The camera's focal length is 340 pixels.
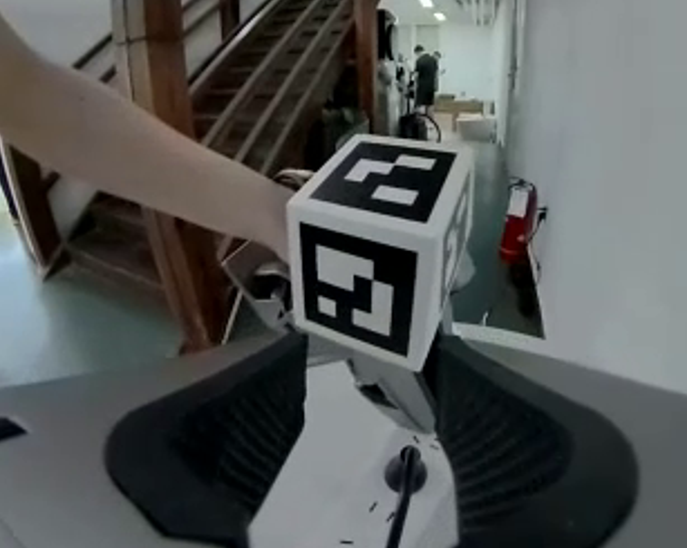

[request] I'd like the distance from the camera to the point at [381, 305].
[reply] The point at [381, 305] sits 0.13 meters from the camera.
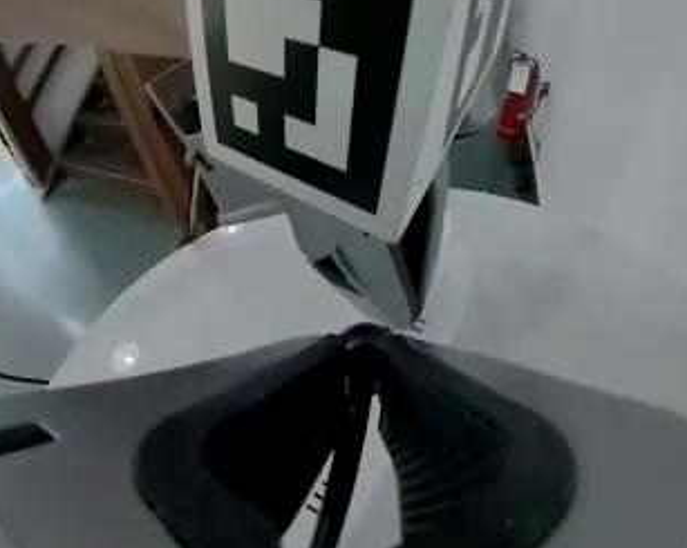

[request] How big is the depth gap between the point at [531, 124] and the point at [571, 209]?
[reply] Depth-wise, the point at [531, 124] exceeds the point at [571, 209] by 0.49 meters.
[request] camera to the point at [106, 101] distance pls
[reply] The camera sees the point at [106, 101] at a depth of 1.71 meters.
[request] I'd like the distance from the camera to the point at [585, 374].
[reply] The depth at the point at [585, 374] is 0.20 meters.
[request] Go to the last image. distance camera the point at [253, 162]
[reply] The estimated depth of the point at [253, 162] from the camera is 0.08 meters.
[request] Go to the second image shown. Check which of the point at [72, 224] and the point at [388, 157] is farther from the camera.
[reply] In terms of distance to the camera, between the point at [72, 224] and the point at [388, 157] the larger belongs to the point at [72, 224].
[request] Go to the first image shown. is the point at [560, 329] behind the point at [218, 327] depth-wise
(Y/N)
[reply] N
